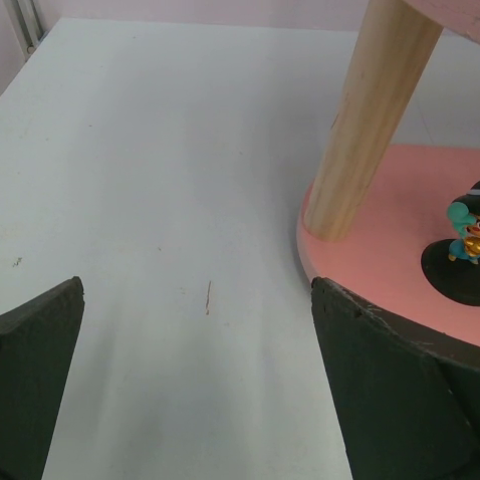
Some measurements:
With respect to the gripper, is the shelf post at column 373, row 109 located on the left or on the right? Right, no doubt.
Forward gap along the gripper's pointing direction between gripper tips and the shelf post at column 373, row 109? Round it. Something like 7 cm.
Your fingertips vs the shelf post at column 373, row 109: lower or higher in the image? In the image, the fingertips appear lower than the shelf post at column 373, row 109.
